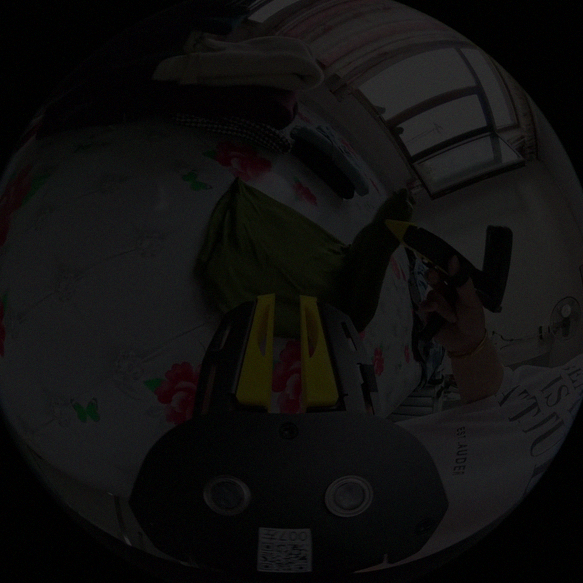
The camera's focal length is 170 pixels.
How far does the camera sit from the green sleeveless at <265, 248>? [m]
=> 0.254 m.
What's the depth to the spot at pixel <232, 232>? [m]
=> 0.225 m.
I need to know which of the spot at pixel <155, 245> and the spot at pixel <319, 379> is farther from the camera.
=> The spot at pixel <155, 245>.
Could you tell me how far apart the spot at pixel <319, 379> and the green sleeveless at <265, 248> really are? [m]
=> 0.218 m.
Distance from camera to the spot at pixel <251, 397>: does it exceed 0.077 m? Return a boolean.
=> False
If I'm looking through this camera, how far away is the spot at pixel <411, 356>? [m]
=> 0.640 m.
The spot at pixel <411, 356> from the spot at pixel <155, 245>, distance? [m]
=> 0.923 m.
